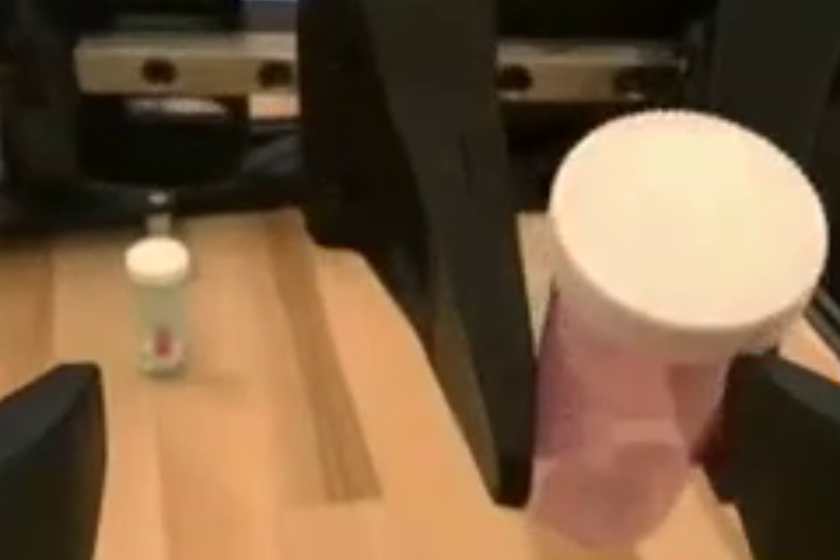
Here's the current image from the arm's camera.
Operator: will need to grip the pink medicine bottle, how wide is it
A) 4.0 cm B) 2.2 cm C) 1.2 cm D) 0.7 cm
Robot: B)
